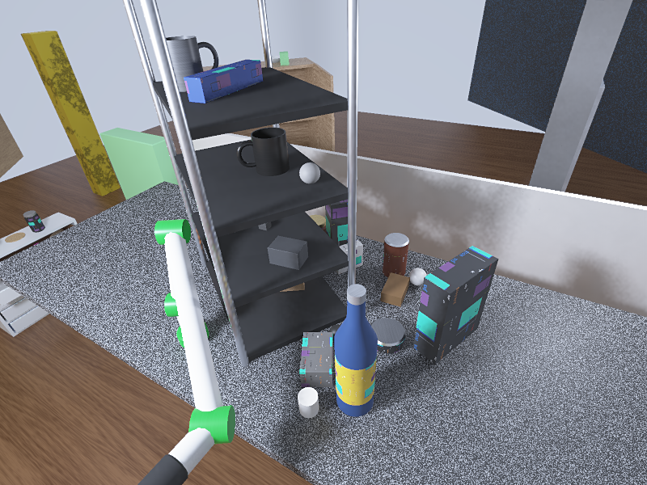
> From the camera, how far is the box at column 222, row 81?
about 66.6 centimetres
> From the camera, how far is the ball at column 310, row 173?
about 72.1 centimetres
> From the camera, how far is the spot at column 175, row 210?
about 141.6 centimetres
